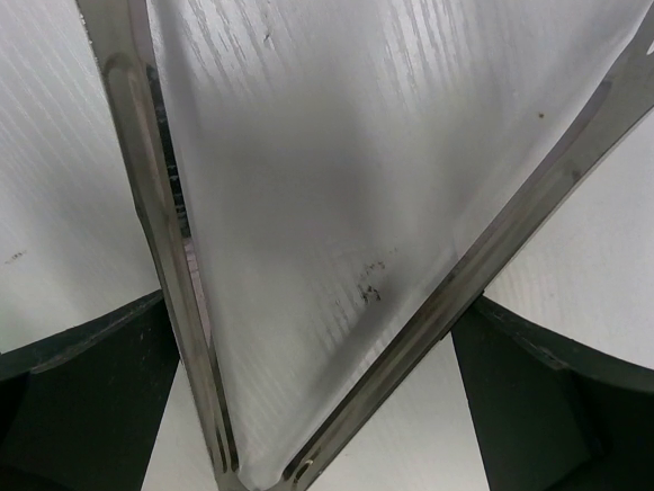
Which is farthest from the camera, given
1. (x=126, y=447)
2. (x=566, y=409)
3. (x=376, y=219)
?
(x=376, y=219)

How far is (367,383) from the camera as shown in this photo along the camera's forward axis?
0.168 m

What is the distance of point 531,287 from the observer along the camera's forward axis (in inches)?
5.77

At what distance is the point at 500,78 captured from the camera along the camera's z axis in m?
0.116

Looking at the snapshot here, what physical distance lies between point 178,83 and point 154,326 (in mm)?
67

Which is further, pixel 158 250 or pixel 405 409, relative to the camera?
pixel 405 409

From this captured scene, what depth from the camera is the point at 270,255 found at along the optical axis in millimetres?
142

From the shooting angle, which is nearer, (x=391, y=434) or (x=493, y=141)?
(x=493, y=141)

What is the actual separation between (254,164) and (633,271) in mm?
128

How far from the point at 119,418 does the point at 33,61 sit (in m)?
0.095

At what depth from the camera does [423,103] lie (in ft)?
0.392

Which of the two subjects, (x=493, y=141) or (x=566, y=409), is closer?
(x=566, y=409)

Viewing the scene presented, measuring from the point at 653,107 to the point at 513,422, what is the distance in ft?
0.309

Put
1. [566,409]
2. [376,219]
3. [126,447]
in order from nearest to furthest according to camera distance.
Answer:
[566,409] < [126,447] < [376,219]

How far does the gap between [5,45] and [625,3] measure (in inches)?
6.24

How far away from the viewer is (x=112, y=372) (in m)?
0.101

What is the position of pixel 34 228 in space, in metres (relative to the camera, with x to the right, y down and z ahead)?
(-0.092, -0.006, 0.139)

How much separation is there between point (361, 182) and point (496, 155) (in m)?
0.040

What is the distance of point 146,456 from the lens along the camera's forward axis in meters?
0.121

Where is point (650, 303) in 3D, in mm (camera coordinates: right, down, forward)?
(112, 20, 149)

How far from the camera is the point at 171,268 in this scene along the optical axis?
144 millimetres

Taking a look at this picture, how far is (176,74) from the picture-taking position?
0.117m

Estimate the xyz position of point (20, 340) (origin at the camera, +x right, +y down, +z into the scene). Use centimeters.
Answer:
(-11.2, 3.5, 16.1)
